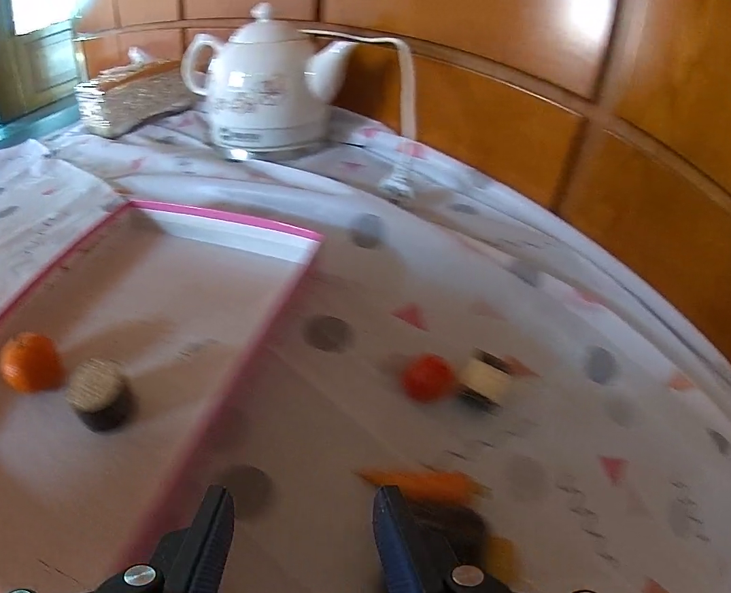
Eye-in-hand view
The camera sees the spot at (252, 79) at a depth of 41.7 cm.
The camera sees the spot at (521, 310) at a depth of 32.3 cm.
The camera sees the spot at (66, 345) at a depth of 23.3 cm.
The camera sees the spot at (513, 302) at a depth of 32.6 cm.
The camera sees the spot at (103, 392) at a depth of 18.3 cm.
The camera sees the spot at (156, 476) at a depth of 18.0 cm.
